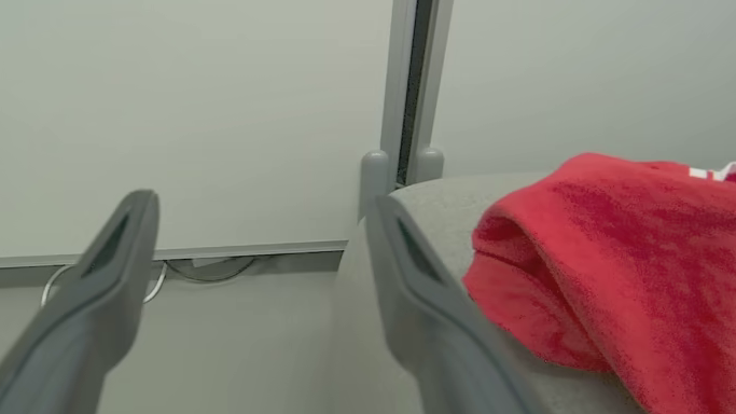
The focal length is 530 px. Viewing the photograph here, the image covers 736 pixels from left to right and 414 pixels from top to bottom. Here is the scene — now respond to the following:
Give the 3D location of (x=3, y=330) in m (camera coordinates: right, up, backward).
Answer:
(-0.557, -0.194, -0.728)

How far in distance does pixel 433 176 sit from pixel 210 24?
391 mm

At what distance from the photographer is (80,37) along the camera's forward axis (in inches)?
23.54

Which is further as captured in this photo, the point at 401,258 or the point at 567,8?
the point at 567,8

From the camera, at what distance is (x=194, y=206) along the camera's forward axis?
76.9 centimetres

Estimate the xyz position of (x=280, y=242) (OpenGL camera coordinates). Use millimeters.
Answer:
(-141, -56, -839)

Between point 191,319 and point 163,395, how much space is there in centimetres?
13.8

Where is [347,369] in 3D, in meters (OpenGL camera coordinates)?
(-0.018, -0.132, -0.439)

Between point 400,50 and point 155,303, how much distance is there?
53.9cm

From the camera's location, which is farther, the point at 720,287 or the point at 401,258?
the point at 720,287

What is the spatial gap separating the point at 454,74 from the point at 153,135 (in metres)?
0.42

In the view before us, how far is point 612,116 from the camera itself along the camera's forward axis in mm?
827

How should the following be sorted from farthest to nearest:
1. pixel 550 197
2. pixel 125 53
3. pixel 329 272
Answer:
pixel 329 272 > pixel 125 53 > pixel 550 197

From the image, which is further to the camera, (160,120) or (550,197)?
(160,120)

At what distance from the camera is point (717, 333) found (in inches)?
9.83

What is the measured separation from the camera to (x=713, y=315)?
252 millimetres

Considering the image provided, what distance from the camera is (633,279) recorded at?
272mm

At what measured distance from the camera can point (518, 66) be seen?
75.0 cm

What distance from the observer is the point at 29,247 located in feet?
2.46

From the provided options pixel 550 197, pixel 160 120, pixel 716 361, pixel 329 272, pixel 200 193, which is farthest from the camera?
pixel 329 272

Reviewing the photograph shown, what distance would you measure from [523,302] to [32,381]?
0.904 feet

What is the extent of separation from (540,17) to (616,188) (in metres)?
0.51

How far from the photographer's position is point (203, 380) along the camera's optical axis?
706 mm
